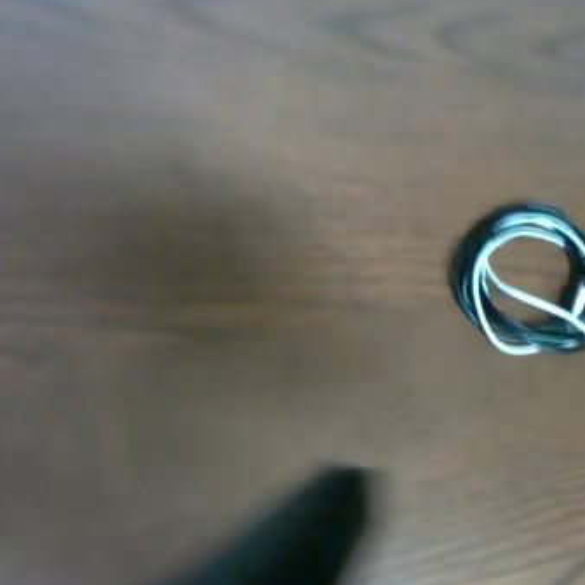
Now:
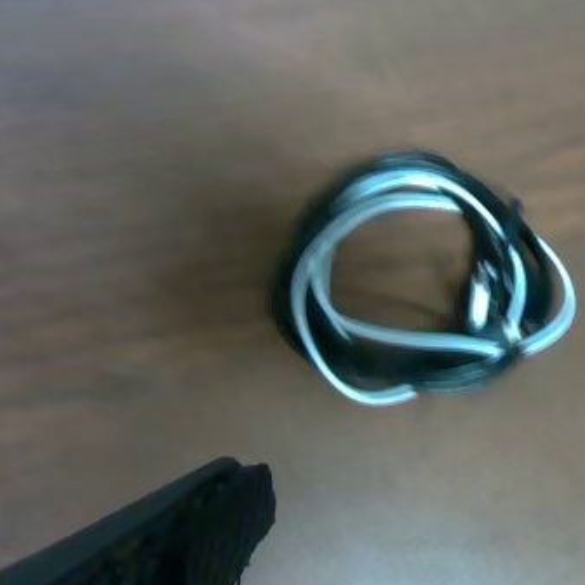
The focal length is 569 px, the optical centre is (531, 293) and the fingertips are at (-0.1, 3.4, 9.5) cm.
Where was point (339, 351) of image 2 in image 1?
[493, 314]
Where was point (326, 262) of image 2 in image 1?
[490, 257]
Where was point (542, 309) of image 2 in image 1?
out of view
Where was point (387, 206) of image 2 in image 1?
[523, 233]
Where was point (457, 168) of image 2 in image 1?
[566, 218]
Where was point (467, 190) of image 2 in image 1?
[572, 232]
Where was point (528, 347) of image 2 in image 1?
out of view
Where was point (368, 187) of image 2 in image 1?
[513, 219]
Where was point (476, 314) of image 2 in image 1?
[577, 304]
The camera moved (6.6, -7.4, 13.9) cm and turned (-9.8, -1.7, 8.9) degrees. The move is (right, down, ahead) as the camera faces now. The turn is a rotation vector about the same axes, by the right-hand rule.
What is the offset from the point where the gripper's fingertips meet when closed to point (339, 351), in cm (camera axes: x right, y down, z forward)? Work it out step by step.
In image 1: (493, 314)
Lens distortion: small
Without the rotation = (493, 314) rotated by (9.8, 1.7, -8.9) degrees = (506, 221)
Disparity in x = 506 - 339 = 167 px
Pixels from centre = 506 - 531 = -25 px
Depth = (focal length · move right - pixels from centre · move ahead) / disparity = (569 · 6.6 - (-25) · 13.9) / 167 = (3755.4 - (-347.5)) / 167 = 4102.9 / 167 = 24.6 cm
Right of the camera = (x - centre x) · depth / focal length = (339 - 531) · 24.6 / 569 = -8.3 cm
Down from the camera = (y - centre y) · depth / focal length = (351 - 293) · 24.6 / 569 = 2.5 cm
From the fingertips = (right, down, depth) - fingertips = (-8.3, 2.5, 24.6) - (-0.1, 3.4, 9.5) = (-8.2, -0.9, 15.1) cm
Between the fingers? no
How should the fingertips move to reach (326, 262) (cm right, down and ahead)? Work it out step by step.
In image 1: (490, 257)
Lens distortion: small
Without the rotation = (490, 257) rotated by (9.8, 1.7, -8.9) degrees = (493, 163)
Disparity in x = 493 - 326 = 167 px
Pixels from centre = 493 - 531 = -38 px
Depth = (focal length · move right - pixels from centre · move ahead) / disparity = (569 · 6.6 - (-38) · 13.9) / 167 = (3755.4 - (-528.2)) / 167 = 4283.6 / 167 = 25.7 cm
Right of the camera = (x - centre x) · depth / focal length = (326 - 531) · 25.7 / 569 = -9.3 cm
Down from the camera = (y - centre y) · depth / focal length = (262 - 293) · 25.7 / 569 = -1.4 cm
From the fingertips = (right, down, depth) - fingertips = (-9.3, -1.4, 25.7) - (-0.1, 3.4, 9.5) = (-9.2, -4.8, 16.2) cm
Between the fingers? no
